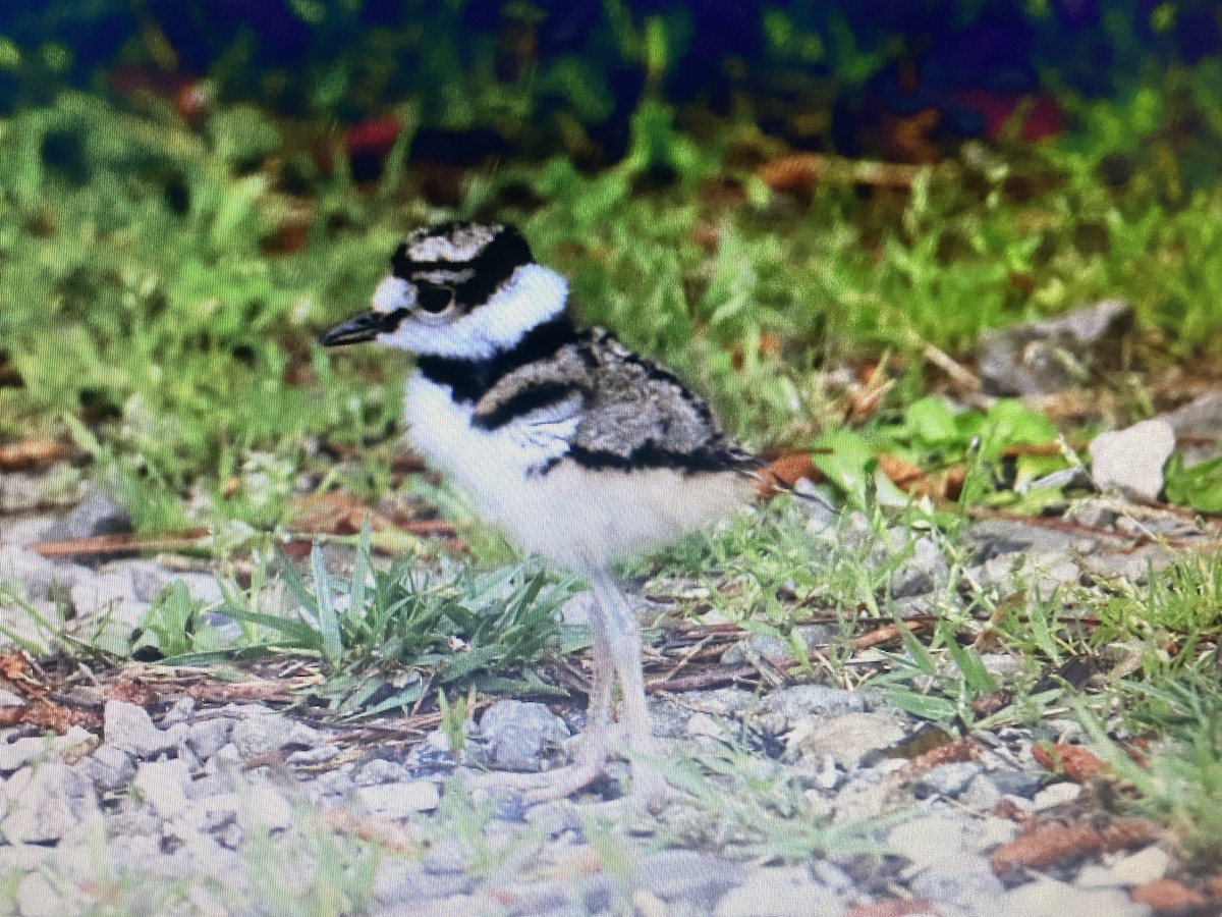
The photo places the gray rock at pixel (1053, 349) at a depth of 0.417 m.
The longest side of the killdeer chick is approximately 0.084 m.
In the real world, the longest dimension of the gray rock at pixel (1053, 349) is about 0.030 m.
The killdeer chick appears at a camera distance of 0.301 m.
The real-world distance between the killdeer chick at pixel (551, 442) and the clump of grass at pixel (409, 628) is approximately 0.037 m.
